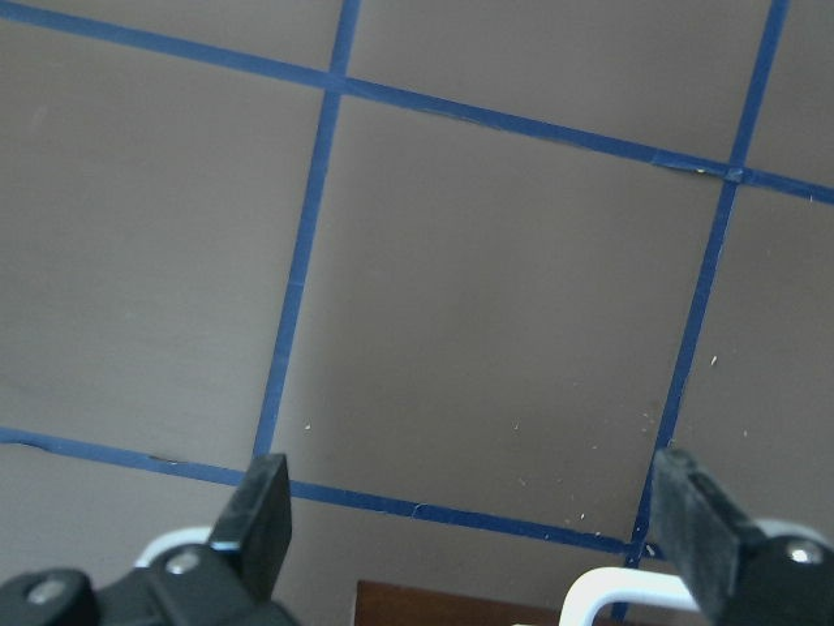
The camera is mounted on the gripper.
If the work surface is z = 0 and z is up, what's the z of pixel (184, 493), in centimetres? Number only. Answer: 0.0
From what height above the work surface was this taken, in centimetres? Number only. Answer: 35.6
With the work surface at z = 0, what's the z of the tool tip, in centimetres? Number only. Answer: 20.2
